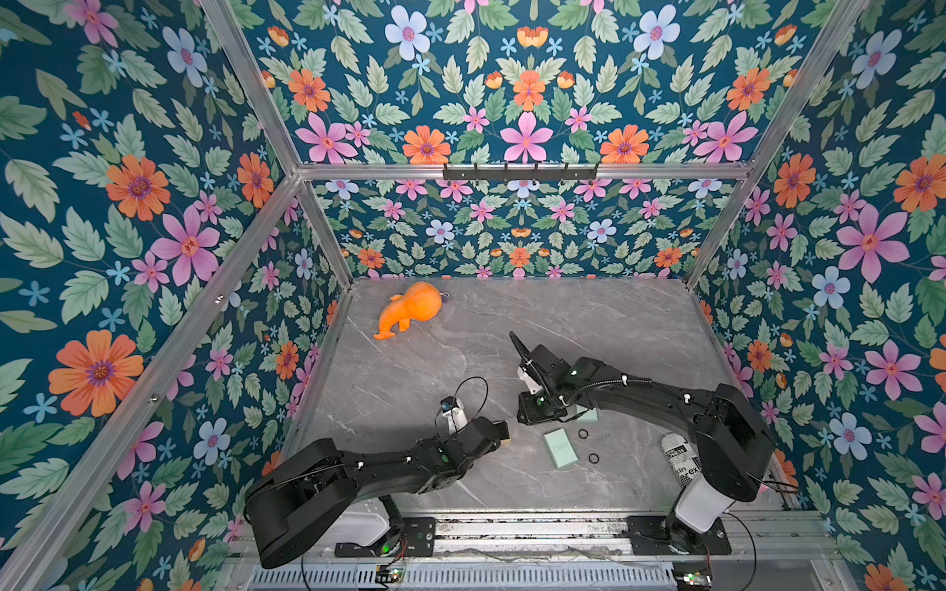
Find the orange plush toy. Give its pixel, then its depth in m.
(422, 301), 1.083 m
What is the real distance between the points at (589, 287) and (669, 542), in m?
0.734
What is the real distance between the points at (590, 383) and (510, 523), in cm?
40.5
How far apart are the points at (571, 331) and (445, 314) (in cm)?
39.4
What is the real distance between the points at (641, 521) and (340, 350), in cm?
88.7
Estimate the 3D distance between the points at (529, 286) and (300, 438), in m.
0.789
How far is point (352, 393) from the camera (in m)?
0.971
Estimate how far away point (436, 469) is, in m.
0.604
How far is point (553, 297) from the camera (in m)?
1.190
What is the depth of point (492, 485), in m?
0.823
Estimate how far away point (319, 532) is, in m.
0.439
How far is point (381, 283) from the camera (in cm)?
123.6
